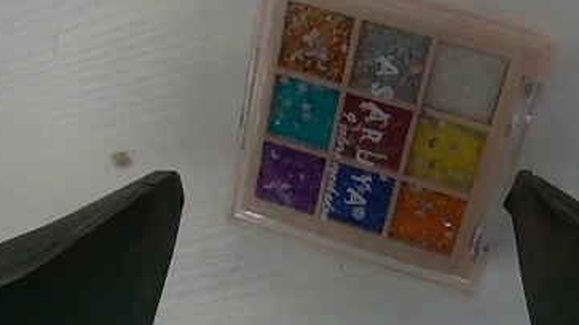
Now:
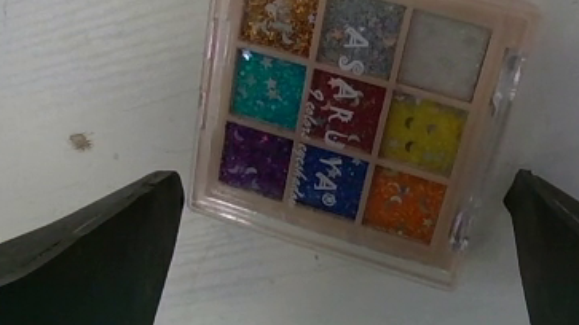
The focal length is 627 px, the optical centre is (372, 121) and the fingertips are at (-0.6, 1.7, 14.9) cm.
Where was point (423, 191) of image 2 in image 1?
[445, 206]
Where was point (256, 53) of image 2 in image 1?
[293, 79]
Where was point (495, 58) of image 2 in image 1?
[512, 84]
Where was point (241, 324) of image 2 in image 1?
out of view
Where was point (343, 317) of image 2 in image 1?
[368, 324]
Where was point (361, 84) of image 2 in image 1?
[390, 107]
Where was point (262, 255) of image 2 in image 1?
[291, 265]
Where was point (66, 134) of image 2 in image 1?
[108, 153]
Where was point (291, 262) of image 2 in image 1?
[318, 271]
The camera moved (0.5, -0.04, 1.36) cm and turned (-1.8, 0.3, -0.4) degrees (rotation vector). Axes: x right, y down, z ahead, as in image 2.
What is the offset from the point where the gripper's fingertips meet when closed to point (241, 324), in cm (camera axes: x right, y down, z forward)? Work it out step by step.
Same point in image 1: out of view, so can't triangulate
Depth ≈ 18.1 cm
Right of the camera = (x - centre x) * depth / focal length = (241 - 372) * 18.1 / 627 = -3.8 cm
Down from the camera = (y - centre y) * depth / focal length = (324 - 121) * 18.1 / 627 = 5.9 cm
From the fingertips = (right, down, depth) - fingertips = (-3.8, 5.9, 18.1) - (-0.6, 1.7, 14.9) = (-3.2, 4.2, 3.2) cm
Between the fingers? no
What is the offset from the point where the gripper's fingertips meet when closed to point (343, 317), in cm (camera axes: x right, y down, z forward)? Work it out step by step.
Same point in image 1: (368, 324)
Lens distortion: small
Without the rotation = (368, 324) rotated by (1.8, -0.3, 0.4) degrees = (363, 302)
Disparity in x = 363 - 343 = 20 px
Pixels from centre = 363 - 372 = -9 px
Depth = (focal length * move right - pixels from centre * move ahead) / disparity = (627 * 0.5 - (-9) * 1.36) / 20 = (313.5 - (-12.24)) / 20 = 325.74 / 20 = 16.3 cm
Right of the camera = (x - centre x) * depth / focal length = (343 - 372) * 16.3 / 627 = -0.8 cm
Down from the camera = (y - centre y) * depth / focal length = (317 - 121) * 16.3 / 627 = 5.1 cm
From the fingertips = (right, down, depth) - fingertips = (-0.8, 5.1, 16.3) - (-0.6, 1.7, 14.9) = (-0.2, 3.4, 1.4) cm
Between the fingers? no
